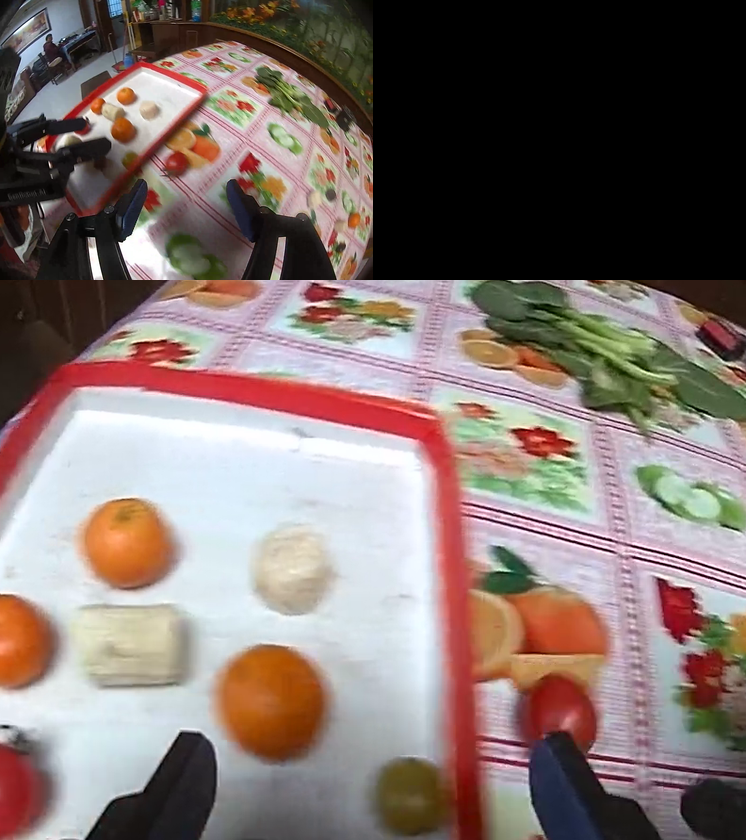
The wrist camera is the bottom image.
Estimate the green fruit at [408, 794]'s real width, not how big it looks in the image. about 25 millimetres
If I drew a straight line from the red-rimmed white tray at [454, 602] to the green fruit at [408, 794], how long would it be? about 78 millimetres
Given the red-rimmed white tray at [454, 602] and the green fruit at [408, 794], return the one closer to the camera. the green fruit
